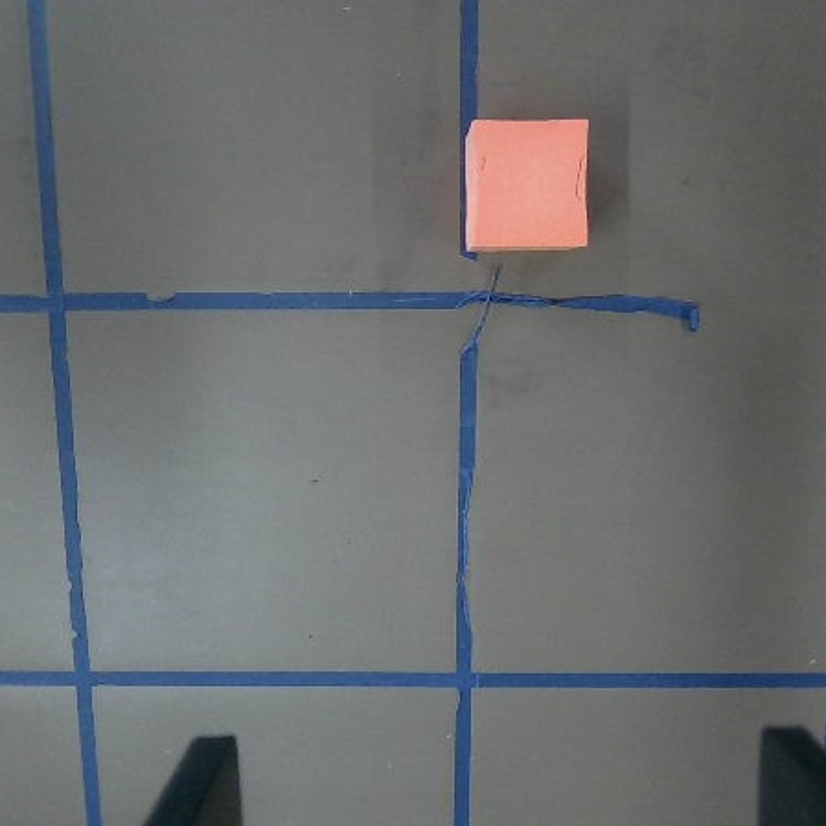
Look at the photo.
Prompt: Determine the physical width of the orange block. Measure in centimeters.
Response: Roughly 5.9 cm.

